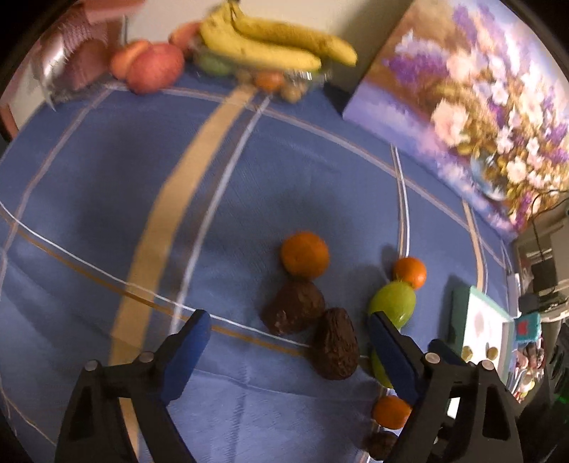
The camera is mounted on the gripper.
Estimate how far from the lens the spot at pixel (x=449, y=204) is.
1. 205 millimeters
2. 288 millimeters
2. 288 millimeters
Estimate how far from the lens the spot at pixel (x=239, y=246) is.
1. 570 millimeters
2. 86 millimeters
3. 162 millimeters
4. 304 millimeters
3. 162 millimeters
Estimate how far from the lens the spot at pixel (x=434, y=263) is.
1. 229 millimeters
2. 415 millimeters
1. 229 millimeters
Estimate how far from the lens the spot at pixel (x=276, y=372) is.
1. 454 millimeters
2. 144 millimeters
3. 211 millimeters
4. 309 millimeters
2. 144 millimeters
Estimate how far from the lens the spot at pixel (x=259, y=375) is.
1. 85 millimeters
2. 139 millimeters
2. 139 millimeters
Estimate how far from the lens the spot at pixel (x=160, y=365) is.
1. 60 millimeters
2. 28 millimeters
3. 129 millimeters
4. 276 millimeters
1. 60 millimeters
